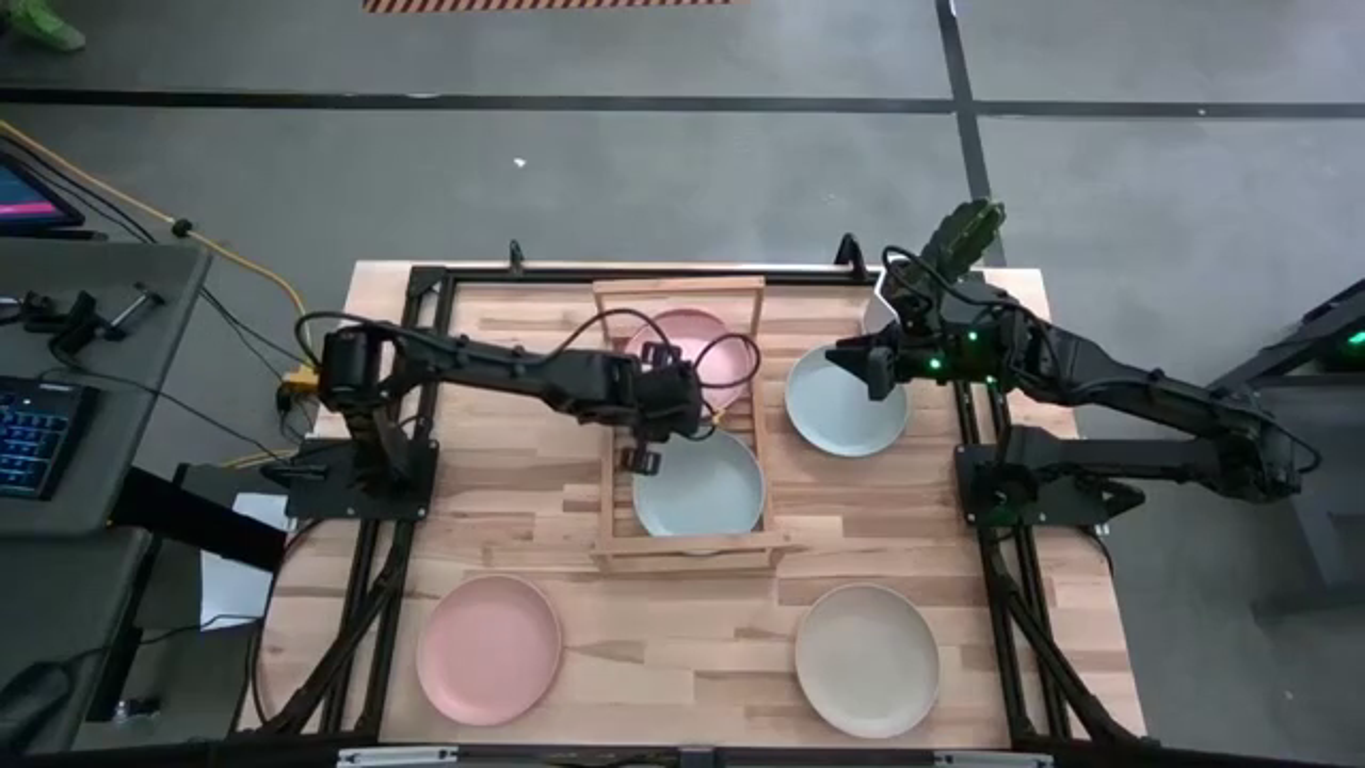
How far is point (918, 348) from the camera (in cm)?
78.7
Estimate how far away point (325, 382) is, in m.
0.68
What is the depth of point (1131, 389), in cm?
70.0
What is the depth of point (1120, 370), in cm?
71.0
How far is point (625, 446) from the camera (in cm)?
94.4
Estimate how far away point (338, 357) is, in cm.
68.9
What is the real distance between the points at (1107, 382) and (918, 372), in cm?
19.0
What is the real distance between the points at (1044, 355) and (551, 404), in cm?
53.8
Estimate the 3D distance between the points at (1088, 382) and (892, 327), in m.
0.23
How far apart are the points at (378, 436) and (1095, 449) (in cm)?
89.0
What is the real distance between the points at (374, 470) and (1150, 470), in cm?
96.5
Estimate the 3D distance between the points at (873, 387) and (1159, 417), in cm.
29.2
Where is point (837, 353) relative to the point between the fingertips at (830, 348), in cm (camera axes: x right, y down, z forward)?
0.1, 0.7, -3.1
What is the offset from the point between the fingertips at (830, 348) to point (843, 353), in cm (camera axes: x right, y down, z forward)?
0.7, 0.7, -3.9
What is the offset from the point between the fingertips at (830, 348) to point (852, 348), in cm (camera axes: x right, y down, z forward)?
1.5, 0.3, -5.0
